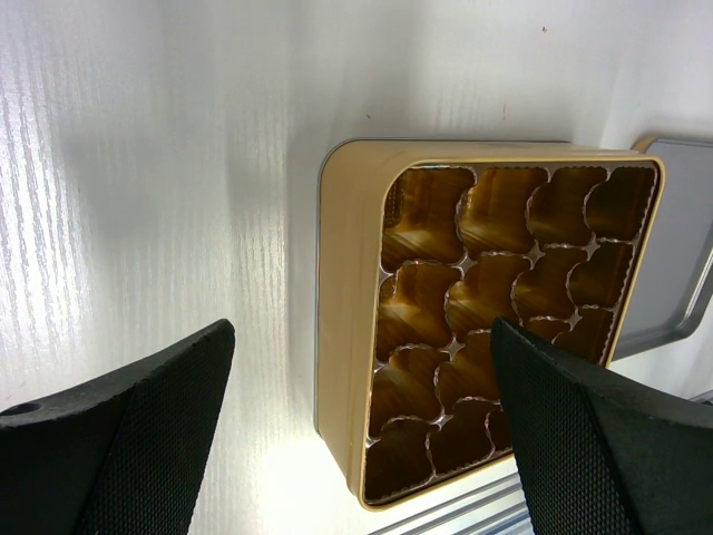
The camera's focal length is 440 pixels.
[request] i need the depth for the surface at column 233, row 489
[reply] 24.8 cm
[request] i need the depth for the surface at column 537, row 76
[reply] 24.4 cm
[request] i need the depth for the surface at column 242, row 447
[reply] 24.0 cm
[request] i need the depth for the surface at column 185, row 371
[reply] 11.0 cm
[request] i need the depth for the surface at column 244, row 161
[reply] 18.7 cm
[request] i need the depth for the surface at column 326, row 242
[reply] 20.6 cm
